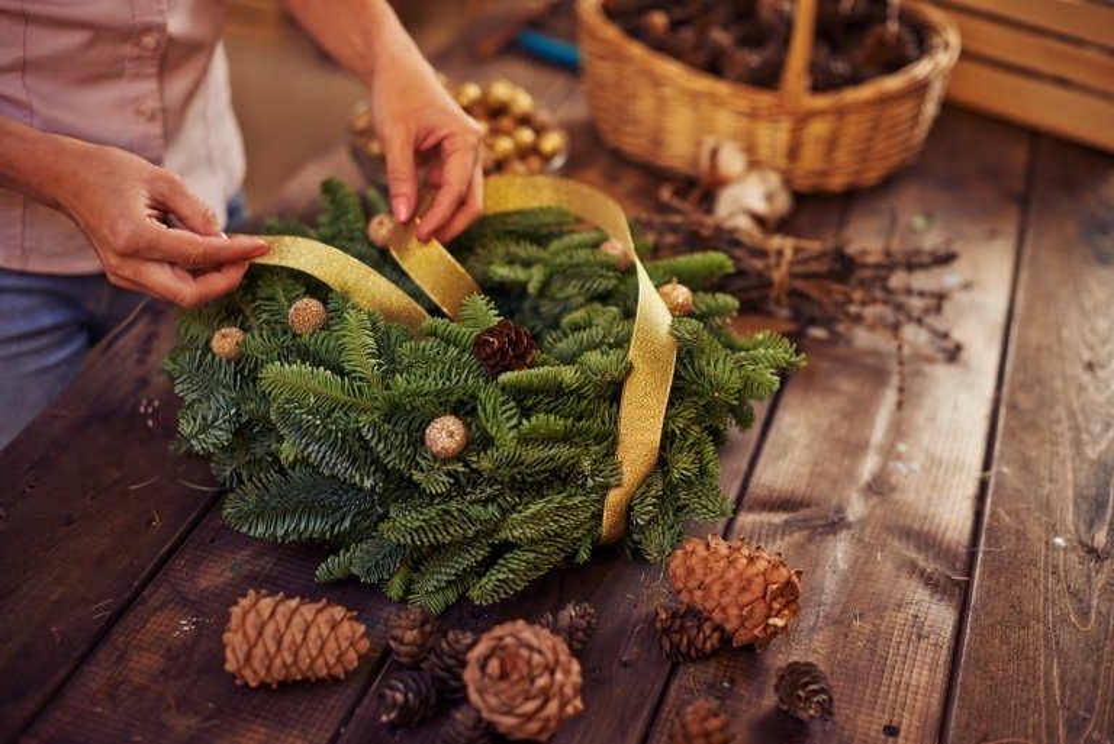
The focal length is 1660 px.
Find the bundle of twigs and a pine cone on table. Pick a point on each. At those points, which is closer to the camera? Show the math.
Bundle of twigs: pixel (813, 277), depth ≈ 120.4 cm
Pine cone on table: pixel (290, 640), depth ≈ 88.9 cm
Comparison: 88.9 < 120.4
Closer: pine cone on table
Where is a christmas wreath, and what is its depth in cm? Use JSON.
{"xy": [464, 403], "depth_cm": 94.5}
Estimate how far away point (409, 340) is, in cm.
97.0
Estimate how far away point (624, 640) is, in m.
0.93
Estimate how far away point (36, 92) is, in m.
1.07
